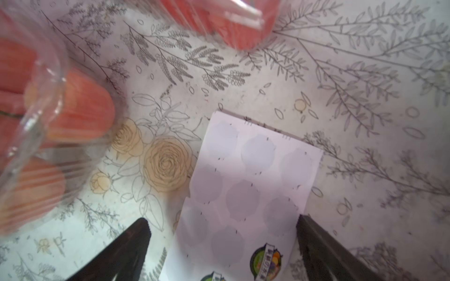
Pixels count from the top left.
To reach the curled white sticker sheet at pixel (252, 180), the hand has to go right.
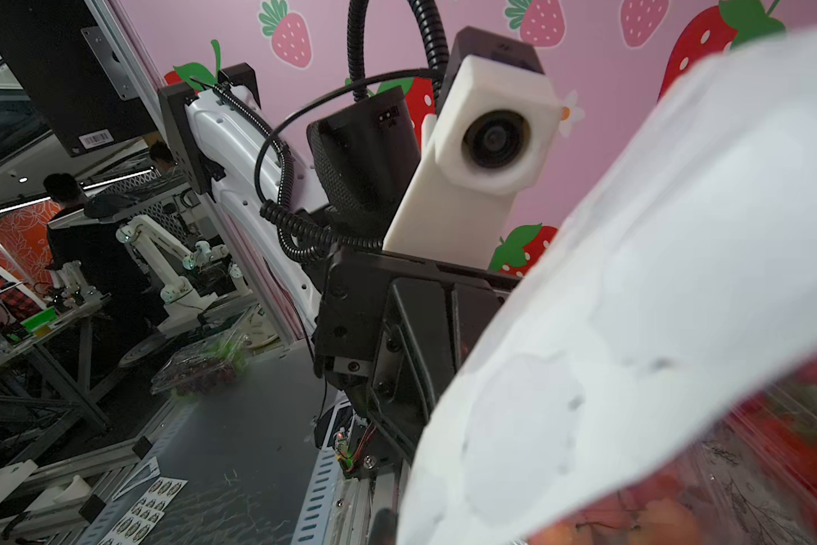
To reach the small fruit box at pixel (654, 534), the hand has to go right.
